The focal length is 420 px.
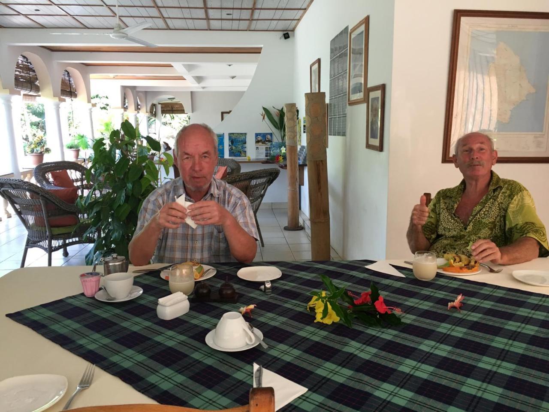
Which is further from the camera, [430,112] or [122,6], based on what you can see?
[122,6]

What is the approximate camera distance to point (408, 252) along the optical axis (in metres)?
3.00

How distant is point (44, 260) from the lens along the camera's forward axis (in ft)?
14.9

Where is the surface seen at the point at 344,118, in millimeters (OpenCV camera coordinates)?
(679, -845, 4031)

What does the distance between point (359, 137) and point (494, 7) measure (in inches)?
51.8

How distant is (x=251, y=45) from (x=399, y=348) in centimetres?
668

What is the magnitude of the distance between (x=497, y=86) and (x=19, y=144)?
854cm

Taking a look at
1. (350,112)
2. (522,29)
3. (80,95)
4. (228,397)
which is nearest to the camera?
(228,397)

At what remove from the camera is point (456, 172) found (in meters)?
2.83

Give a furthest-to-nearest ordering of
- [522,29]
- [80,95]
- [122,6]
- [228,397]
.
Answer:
[80,95]
[122,6]
[522,29]
[228,397]

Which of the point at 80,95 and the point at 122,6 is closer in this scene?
the point at 122,6

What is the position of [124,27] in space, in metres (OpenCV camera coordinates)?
(-2.39, -2.84, 6.64)

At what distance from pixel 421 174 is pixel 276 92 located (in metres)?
4.71

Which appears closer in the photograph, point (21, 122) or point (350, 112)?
point (350, 112)

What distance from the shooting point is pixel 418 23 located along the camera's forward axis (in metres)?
2.64

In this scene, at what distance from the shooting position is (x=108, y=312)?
130 centimetres

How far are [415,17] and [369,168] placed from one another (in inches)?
44.1

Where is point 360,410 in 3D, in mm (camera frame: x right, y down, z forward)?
(174, 415, 845)

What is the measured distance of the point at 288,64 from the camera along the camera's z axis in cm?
703

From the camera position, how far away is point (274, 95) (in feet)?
23.3

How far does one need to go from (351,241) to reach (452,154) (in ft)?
4.75

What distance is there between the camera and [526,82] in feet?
8.93

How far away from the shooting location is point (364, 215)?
3471 millimetres
